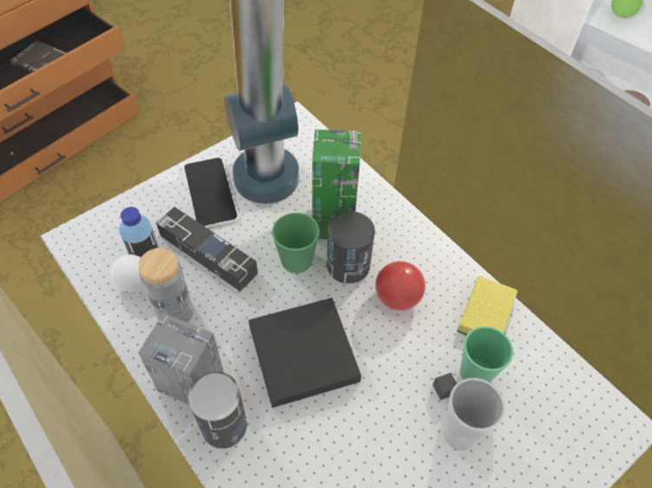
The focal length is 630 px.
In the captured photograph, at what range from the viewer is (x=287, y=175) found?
3.759 ft

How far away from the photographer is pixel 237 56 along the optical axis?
90.4 centimetres

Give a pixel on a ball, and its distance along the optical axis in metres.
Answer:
[126, 274], 0.995 metres

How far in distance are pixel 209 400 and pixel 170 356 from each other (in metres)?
0.079

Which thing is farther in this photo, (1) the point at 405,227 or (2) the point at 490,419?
(1) the point at 405,227

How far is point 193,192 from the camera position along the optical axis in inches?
45.44

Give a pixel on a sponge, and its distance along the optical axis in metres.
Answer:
[487,306], 1.008 metres

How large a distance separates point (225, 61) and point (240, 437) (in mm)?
2120

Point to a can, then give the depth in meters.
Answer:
(350,247), 0.968 meters

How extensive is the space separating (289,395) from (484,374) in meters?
0.280

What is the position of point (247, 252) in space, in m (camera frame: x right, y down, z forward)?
(-0.135, 0.014, 1.089)

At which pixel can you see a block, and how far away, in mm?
(444,385), 928 mm

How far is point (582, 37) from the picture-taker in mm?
1936

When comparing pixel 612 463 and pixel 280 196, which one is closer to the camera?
pixel 612 463

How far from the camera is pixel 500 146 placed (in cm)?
142.3

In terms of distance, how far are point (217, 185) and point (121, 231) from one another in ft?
0.716

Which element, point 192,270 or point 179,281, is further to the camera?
point 192,270

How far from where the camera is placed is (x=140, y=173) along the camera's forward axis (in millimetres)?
2326

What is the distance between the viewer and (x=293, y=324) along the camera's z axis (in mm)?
982

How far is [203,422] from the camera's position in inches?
31.84

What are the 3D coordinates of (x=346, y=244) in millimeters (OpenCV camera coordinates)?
(32, 1, 968)
